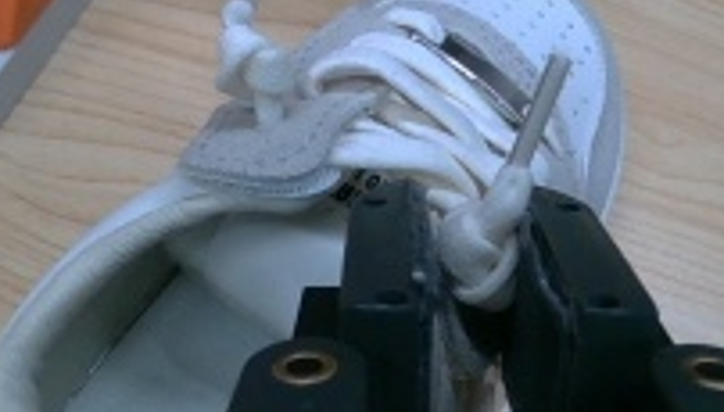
(1) Using depth, how far is the point seen at x=270, y=152 from the spot at x=213, y=213? Round it.
Solution: about 1 centimetre
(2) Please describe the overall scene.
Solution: A white and grey lace-up shoe rests on a light surface with a wood grain. Two black gripper jaws extend from the lower edge of the view, with a knotted lace end between them. A small orange area is visible in the upper left corner.
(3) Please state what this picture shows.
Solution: The picture shows a black gripper positioned around a knotted lace end on a white and grey shoe.
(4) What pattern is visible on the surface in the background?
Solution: A light wood grain
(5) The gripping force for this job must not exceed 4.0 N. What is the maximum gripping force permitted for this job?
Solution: 4.0 N
